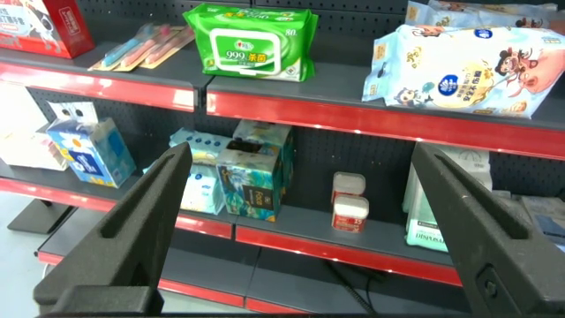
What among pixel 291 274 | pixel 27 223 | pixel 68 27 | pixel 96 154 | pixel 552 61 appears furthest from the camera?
pixel 27 223

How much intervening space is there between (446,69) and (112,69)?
1.781ft

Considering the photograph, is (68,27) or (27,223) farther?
(27,223)

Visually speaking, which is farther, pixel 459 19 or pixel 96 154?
pixel 96 154

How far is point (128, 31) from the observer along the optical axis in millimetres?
653

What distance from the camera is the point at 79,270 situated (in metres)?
0.07

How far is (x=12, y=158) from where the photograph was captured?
2.837 ft

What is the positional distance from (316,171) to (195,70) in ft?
1.53

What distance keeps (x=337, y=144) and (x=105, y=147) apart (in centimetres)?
62.1

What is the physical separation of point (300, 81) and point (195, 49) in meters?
0.25

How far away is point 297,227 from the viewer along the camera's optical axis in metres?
0.73

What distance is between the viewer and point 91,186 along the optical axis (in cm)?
80.5

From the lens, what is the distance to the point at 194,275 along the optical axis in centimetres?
96.1

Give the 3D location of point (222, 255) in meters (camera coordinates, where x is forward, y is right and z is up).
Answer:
(1.016, -0.221, -0.322)

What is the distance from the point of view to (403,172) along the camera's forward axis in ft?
2.78

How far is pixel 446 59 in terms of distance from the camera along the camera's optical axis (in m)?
0.38

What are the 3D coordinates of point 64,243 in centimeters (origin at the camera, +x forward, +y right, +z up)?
(106.0, -81.7, -29.3)

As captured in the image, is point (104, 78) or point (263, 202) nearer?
point (104, 78)

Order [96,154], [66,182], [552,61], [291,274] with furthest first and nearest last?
[291,274] → [66,182] → [96,154] → [552,61]

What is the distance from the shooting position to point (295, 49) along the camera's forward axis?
0.45m

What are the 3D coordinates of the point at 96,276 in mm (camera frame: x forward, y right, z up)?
(69, -46, -27)

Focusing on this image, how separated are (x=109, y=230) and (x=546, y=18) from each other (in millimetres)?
624

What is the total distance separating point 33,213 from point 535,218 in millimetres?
1833
